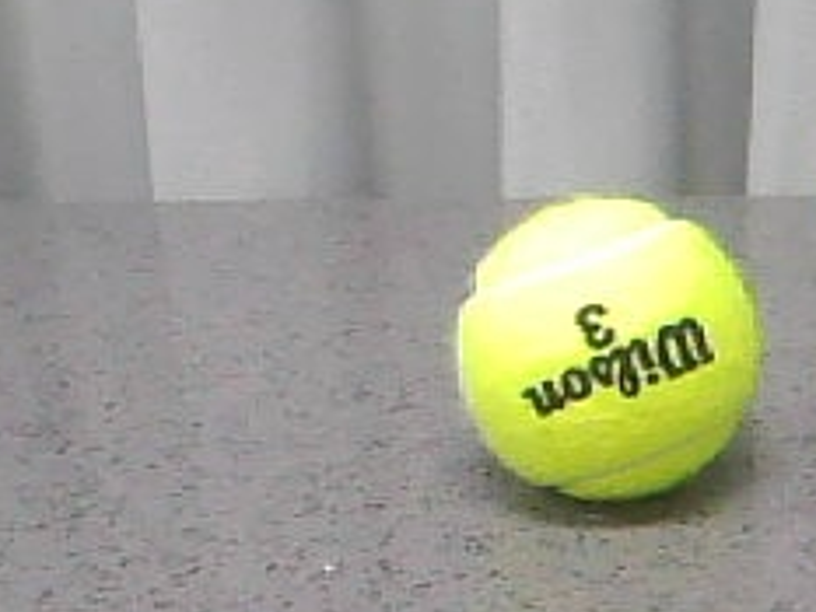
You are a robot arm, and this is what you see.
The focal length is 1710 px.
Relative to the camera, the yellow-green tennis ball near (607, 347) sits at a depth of 0.377 meters.
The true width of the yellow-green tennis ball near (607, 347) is 0.070 meters.
